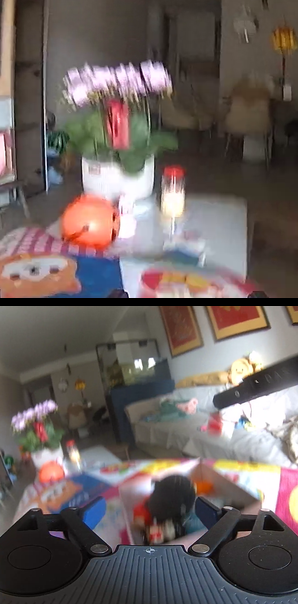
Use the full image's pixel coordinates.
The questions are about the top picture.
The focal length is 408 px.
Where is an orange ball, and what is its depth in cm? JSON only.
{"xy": [93, 222], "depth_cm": 98.5}
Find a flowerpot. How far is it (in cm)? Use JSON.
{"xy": [118, 175], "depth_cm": 129.2}
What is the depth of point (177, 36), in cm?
557.2
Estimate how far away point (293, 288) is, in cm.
165.3
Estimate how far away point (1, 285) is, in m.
0.563
